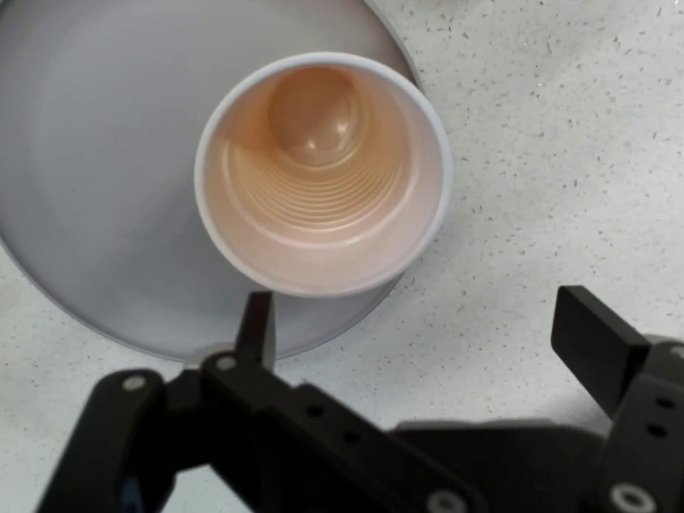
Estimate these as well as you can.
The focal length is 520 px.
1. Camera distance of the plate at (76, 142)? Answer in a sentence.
I'd estimate 11.6 inches.
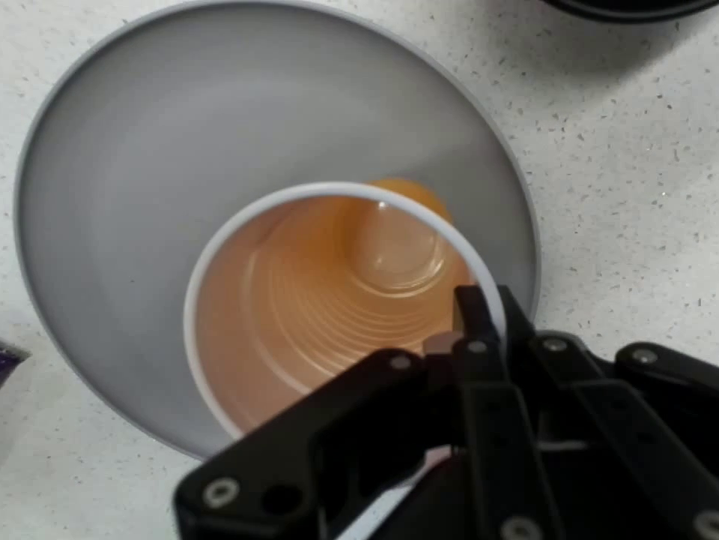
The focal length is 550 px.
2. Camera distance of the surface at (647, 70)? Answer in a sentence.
I'd estimate 9.3 inches.
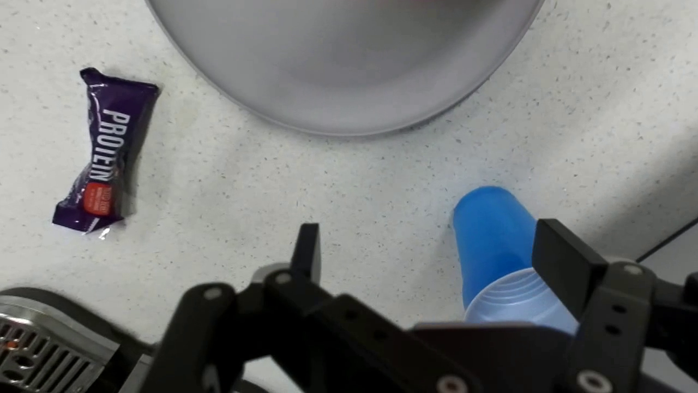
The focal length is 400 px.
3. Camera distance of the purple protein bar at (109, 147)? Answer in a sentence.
I'd estimate 11.6 inches.
